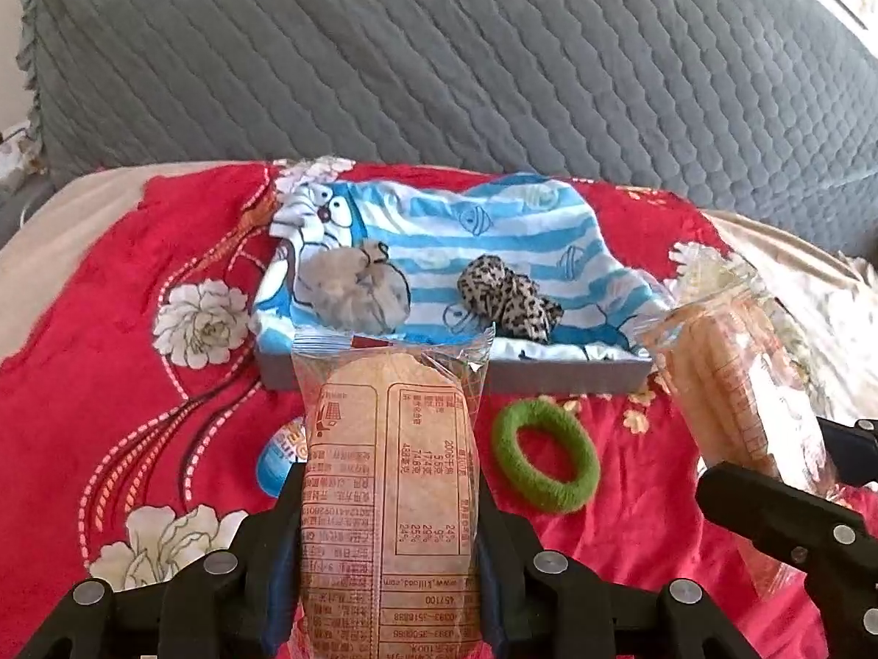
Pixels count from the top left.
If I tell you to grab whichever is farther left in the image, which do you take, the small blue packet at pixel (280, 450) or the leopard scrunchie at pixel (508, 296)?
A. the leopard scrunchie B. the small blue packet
B
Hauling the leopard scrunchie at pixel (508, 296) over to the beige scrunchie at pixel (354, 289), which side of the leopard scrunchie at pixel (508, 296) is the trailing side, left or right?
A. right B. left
A
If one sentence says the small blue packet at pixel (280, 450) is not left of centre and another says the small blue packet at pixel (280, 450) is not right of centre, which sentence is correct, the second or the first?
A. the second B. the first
A
